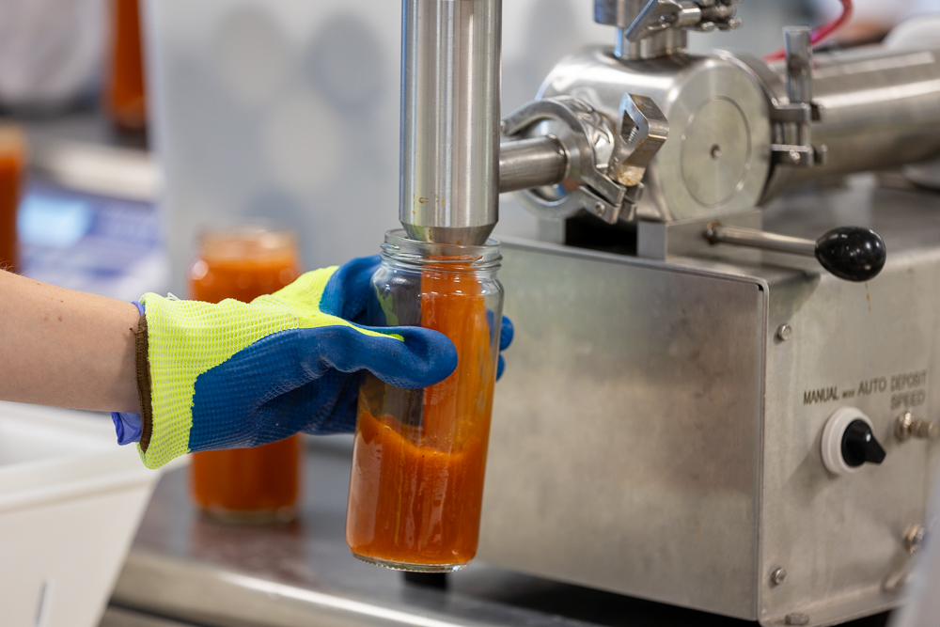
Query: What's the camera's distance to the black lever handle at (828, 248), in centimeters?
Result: 88.9
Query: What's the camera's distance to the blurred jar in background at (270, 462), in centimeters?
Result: 119.9
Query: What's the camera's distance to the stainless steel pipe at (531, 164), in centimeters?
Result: 90.6
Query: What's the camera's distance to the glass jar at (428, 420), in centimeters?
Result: 84.3
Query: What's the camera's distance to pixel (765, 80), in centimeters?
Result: 97.1
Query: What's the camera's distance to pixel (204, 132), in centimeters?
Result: 141.4
